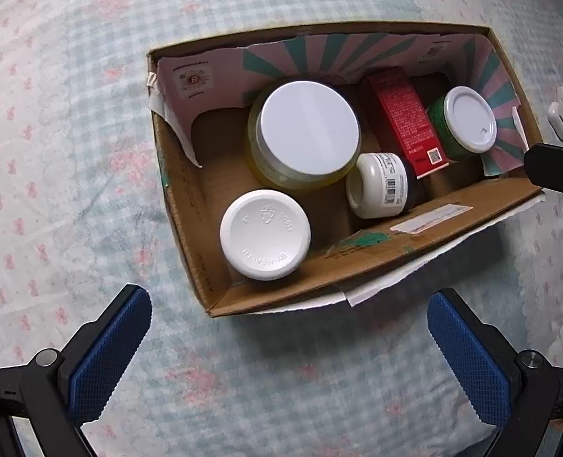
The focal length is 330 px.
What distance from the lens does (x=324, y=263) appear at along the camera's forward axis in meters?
0.21

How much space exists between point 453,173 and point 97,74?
0.38 meters

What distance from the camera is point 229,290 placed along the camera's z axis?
0.709 ft

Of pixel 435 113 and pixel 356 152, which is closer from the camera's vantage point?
pixel 356 152

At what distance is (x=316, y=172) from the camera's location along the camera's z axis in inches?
8.07

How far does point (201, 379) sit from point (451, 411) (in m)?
0.27

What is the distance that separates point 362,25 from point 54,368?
263 mm

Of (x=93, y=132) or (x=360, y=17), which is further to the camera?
(x=360, y=17)

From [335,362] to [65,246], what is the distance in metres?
0.26

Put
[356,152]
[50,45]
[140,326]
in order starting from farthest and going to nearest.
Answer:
[50,45] → [356,152] → [140,326]

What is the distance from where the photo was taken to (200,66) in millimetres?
206

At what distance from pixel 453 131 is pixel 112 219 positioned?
1.018 ft

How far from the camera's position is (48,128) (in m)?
0.25

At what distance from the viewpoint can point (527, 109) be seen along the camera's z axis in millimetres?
226

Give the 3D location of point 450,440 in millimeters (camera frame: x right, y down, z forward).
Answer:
(190, 252, 283)

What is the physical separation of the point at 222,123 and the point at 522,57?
0.47m

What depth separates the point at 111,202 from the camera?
25.5cm

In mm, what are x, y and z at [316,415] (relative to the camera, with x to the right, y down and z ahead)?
(31, 173, 265)

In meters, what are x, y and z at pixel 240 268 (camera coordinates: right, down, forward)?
(-0.021, 0.021, 0.170)

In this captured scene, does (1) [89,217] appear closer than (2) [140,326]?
No

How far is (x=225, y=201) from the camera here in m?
0.27

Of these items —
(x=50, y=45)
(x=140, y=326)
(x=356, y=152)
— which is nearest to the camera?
(x=140, y=326)

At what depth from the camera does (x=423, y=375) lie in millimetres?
284
